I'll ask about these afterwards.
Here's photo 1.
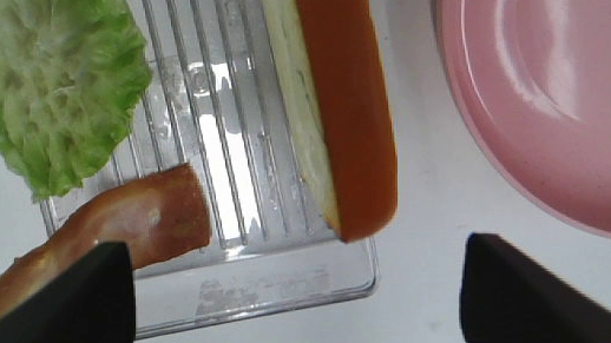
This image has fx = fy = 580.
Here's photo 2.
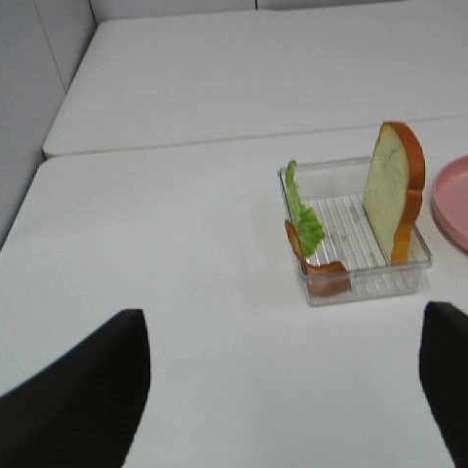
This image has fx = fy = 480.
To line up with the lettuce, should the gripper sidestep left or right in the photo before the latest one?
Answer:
left
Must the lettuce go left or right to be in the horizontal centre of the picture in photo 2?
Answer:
left
